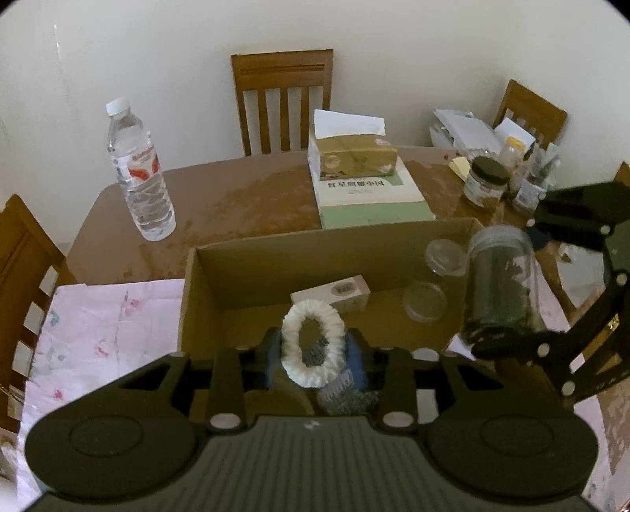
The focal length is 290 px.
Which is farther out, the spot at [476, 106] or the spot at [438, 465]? The spot at [476, 106].
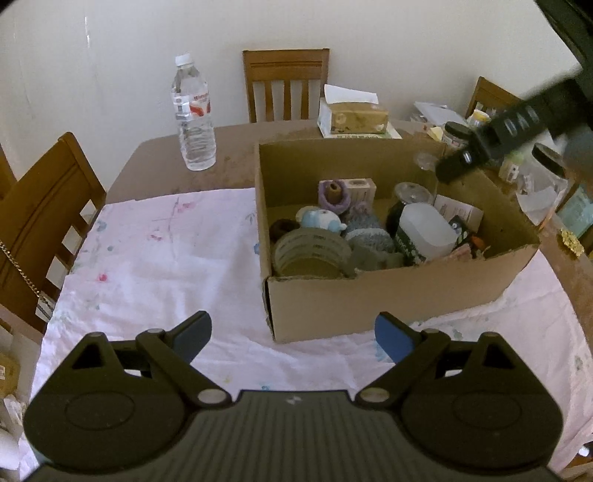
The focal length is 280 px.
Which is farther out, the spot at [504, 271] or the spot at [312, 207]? The spot at [312, 207].
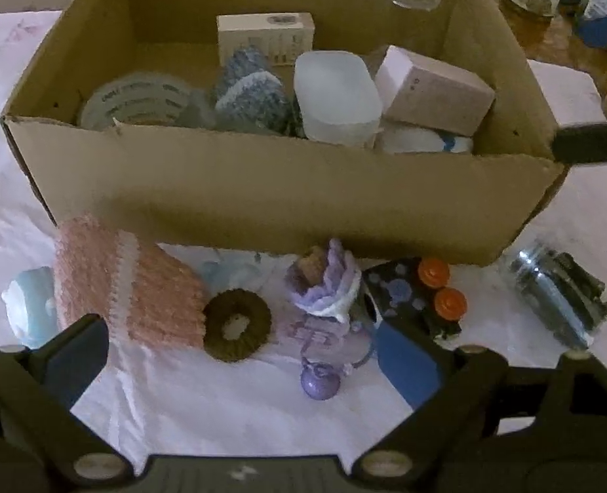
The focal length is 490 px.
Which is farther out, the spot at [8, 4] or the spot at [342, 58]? The spot at [8, 4].
